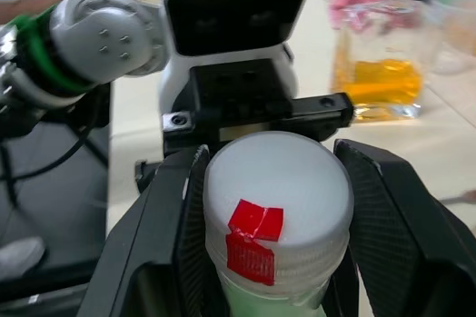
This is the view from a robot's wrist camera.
**Question:** Estimate depth: the white cap located at x=282, y=170. In cm, please.
**Answer:** Around 8.8 cm.

**Question:** open gripper how much for the white cap located at x=282, y=170 (cm)?
**Answer:** Around 3.3 cm.

